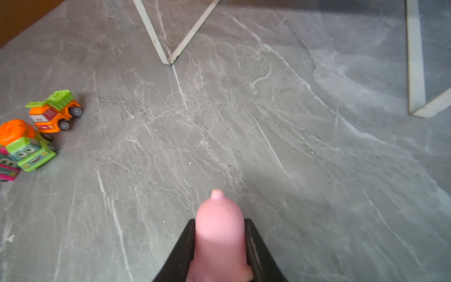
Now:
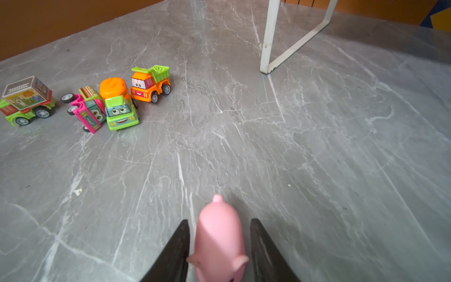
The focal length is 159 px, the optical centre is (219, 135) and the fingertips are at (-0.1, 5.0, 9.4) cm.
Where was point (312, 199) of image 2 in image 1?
[206, 168]
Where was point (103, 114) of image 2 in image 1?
[15, 159]
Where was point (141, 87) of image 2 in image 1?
[43, 121]
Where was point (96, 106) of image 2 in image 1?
[2, 154]
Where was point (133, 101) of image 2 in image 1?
[44, 135]
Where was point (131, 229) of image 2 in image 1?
[66, 248]
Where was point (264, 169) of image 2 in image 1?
[170, 157]
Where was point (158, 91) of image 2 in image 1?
[66, 118]
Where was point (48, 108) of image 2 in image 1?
out of view
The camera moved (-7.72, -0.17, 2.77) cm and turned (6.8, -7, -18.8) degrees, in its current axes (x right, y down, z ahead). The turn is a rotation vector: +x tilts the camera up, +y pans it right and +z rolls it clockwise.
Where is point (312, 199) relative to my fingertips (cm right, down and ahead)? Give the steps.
Match in image 1: (206, 168)
Lens distortion: small
With the camera's turn undone = (206, 168) rotated by (-6.8, 7, 18.8) degrees = (212, 185)
Shift in x = 212 - 312 = -100 px
Pixels from centre = 212 - 219 = -7 px
Depth = (focal length · move right - pixels from centre · move ahead) / shift = (159 · (-7.72) - (-7) · 2.77) / (-100) = (-1227.48 - (-19.39)) / (-100) = -1208.09 / (-100) = 12.1 cm
Right of the camera ≈ 7.1 cm
Down from the camera ≈ 4.6 cm
Offset = (right, down, depth) - fingertips = (7.1, 4.6, 12.1) - (-0.1, 5.0, 9.4) = (7.2, -0.4, 2.7) cm
Would the fingertips close on that exact spot? no
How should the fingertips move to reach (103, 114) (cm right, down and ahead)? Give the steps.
Match in image 1: (15, 159)
Lens distortion: small
With the camera's turn undone = (15, 159) rotated by (-6.8, 7, 18.8) degrees = (59, 118)
Shift in x = 59 - 103 = -44 px
Pixels from centre = 59 - 219 = -160 px
Depth = (focal length · move right - pixels from centre · move ahead) / shift = (159 · (-7.72) - (-160) · 2.77) / (-44) = (-1227.48 - (-443.2)) / (-44) = -784.28 / (-44) = 17.8 cm
Right of the camera = (x - centre x) · depth / focal length = (103 - 219) · 17.8 / 159 = -13.0 cm
Down from the camera = (y - centre y) · depth / focal length = (114 - 135) · 17.8 / 159 = -2.4 cm
Offset = (right, down, depth) - fingertips = (-13.0, -2.4, 17.8) - (-0.1, 5.0, 9.4) = (-12.9, -7.4, 8.4) cm
Would the fingertips close on that exact spot? no
